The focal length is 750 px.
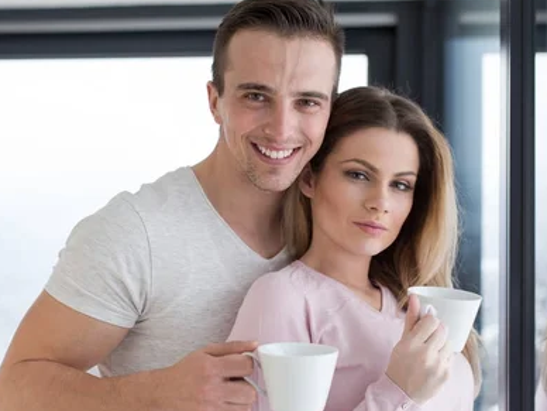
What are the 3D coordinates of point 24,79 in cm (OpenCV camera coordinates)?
(-85, -43, 255)

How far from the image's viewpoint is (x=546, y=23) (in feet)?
3.33

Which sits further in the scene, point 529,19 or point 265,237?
point 265,237

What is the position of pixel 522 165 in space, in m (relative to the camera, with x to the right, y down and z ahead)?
(0.36, -0.06, 1.10)

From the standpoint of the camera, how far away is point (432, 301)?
38.1 inches

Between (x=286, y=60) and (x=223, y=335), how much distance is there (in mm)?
460

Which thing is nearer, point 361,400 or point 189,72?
point 361,400

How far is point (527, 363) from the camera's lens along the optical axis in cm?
108

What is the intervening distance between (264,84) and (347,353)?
437 mm

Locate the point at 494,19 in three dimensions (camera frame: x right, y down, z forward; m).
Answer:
(0.37, -0.32, 1.29)

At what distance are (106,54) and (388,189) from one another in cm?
161

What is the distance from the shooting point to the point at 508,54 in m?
1.13

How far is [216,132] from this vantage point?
256 centimetres

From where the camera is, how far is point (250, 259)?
1244 mm

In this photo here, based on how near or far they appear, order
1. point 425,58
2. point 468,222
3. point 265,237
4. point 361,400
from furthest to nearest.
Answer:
point 425,58 > point 468,222 > point 265,237 > point 361,400

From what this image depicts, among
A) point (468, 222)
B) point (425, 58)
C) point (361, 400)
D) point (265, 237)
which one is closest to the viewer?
point (361, 400)

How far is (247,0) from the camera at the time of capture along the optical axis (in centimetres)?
126

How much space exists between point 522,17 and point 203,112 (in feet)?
5.03

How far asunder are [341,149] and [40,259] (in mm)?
1688

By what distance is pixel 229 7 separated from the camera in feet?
7.62

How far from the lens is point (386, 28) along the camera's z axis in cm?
247

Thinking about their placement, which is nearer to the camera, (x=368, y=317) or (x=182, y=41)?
(x=368, y=317)

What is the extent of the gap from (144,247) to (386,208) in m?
0.39
